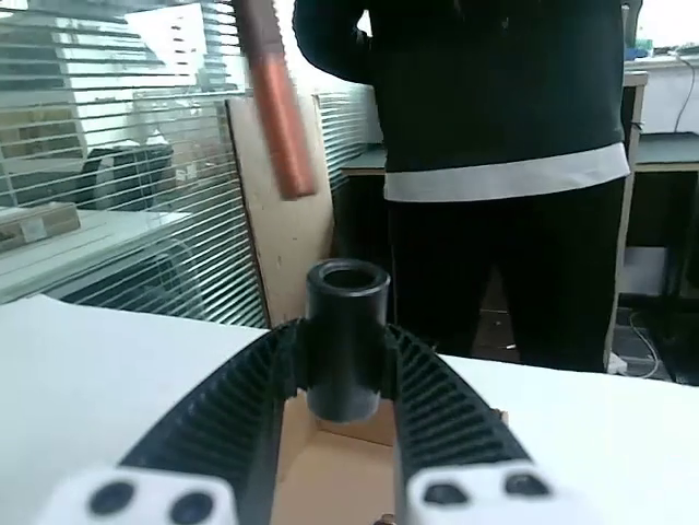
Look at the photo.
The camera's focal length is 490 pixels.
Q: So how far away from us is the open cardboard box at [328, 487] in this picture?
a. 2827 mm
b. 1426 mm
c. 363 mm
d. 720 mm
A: c
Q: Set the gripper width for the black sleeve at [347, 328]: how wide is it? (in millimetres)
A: 21 mm.
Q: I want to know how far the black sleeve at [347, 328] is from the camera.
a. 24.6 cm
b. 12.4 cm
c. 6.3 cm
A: b
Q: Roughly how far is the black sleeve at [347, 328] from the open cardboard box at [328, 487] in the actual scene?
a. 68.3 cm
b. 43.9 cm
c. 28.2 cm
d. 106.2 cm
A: c
